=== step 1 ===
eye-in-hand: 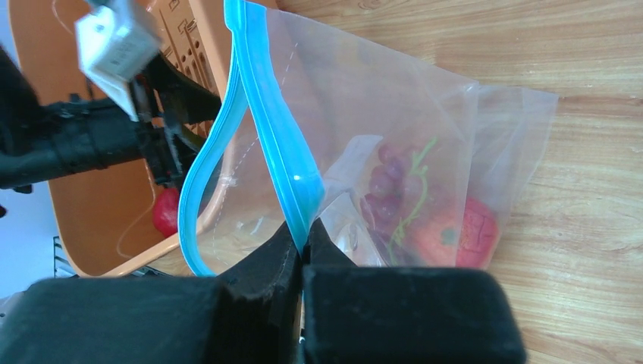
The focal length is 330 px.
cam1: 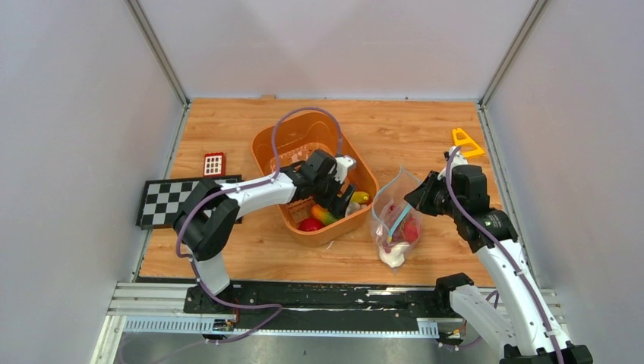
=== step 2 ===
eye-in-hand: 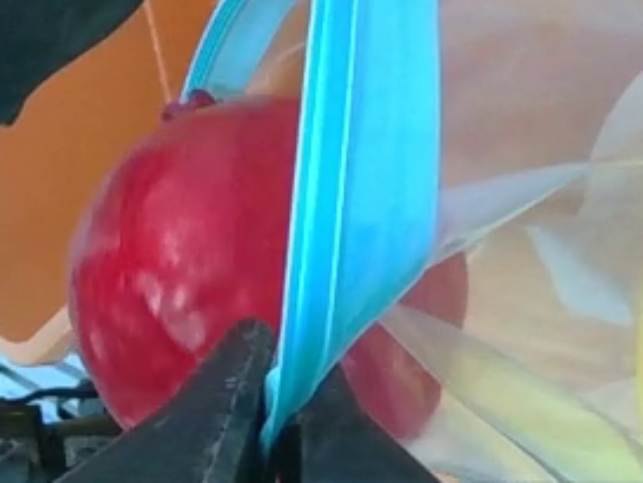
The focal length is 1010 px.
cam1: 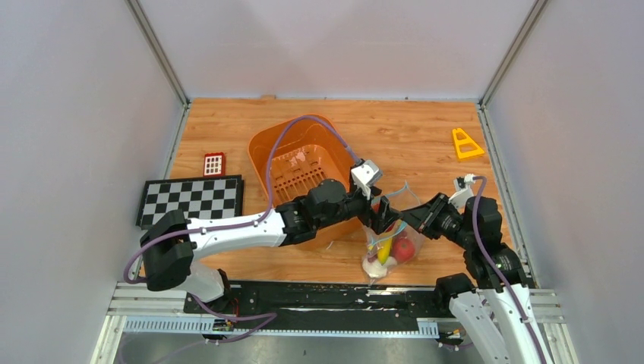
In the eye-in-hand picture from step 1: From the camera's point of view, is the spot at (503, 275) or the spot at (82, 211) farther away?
Probably the spot at (82, 211).

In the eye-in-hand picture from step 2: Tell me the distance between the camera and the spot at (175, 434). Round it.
The depth is 0.10 m.

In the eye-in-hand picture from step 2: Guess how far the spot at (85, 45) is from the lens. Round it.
0.19 m from the camera.

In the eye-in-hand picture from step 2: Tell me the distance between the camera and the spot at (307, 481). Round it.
I'd estimate 0.09 m.

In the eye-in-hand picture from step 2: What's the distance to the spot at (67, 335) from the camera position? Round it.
Roughly 0.37 m.

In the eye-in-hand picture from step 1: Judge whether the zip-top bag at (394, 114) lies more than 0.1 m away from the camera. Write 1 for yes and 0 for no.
1

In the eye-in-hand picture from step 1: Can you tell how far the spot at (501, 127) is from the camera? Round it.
About 0.27 m from the camera.

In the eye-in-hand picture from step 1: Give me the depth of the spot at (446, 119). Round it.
Around 0.29 m.

